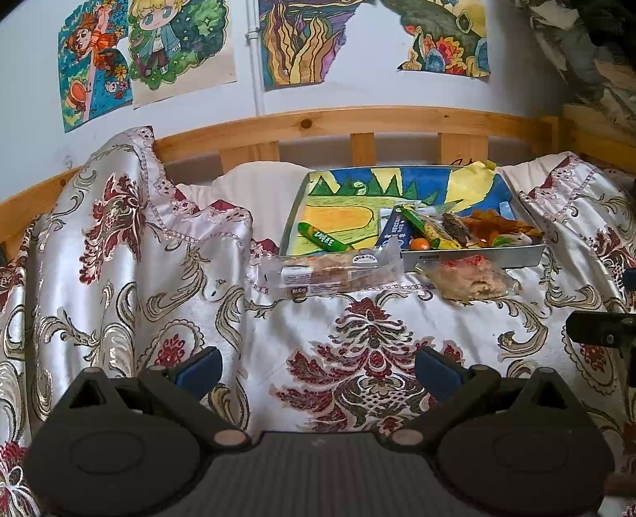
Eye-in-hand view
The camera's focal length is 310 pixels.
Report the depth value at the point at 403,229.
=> ~38.5 cm
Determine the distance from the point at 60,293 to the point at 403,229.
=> ~40.2 cm
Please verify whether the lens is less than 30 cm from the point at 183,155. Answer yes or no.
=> No
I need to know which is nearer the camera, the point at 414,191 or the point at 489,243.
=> The point at 489,243
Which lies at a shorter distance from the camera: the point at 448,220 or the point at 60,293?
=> The point at 60,293
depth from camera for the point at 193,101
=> ~55.7 cm
